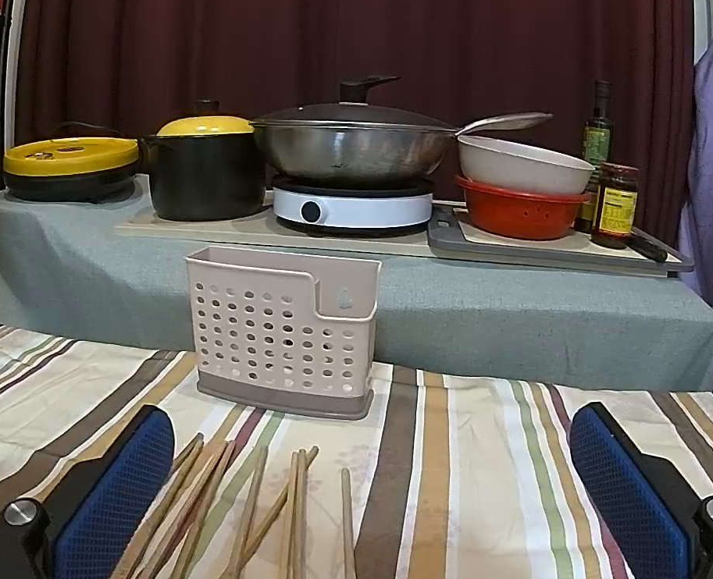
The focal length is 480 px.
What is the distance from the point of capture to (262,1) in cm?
99.5

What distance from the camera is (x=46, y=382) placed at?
46.5cm

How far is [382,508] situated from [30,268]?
28.30 inches

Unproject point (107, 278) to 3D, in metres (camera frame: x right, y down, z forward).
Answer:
(-0.373, -0.014, 0.654)

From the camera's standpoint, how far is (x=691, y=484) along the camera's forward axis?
1.103 feet

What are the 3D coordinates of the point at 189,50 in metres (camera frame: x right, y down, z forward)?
(-0.431, -0.604, 1.067)

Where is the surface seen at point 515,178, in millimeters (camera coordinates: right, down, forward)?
(222, -155, 636)

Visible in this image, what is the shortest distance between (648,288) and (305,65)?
2.924 feet

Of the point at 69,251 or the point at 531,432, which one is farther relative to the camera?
the point at 69,251

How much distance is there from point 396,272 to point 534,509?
1.183 ft

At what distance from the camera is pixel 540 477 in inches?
14.74

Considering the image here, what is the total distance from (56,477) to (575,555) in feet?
1.35

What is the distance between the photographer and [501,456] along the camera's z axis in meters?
0.40

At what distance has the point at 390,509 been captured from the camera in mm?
343

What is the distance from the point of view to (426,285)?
23.91 inches

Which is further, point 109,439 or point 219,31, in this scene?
point 219,31

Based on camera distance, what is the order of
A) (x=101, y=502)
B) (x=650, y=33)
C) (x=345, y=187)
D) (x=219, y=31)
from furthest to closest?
1. (x=219, y=31)
2. (x=650, y=33)
3. (x=345, y=187)
4. (x=101, y=502)

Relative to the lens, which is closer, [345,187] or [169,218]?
[345,187]

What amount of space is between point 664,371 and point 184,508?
599 mm

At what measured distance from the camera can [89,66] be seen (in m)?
1.07

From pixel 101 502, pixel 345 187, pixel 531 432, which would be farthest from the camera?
pixel 345 187

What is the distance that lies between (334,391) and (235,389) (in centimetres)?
10.7

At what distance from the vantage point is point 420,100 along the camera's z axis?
3.324 ft
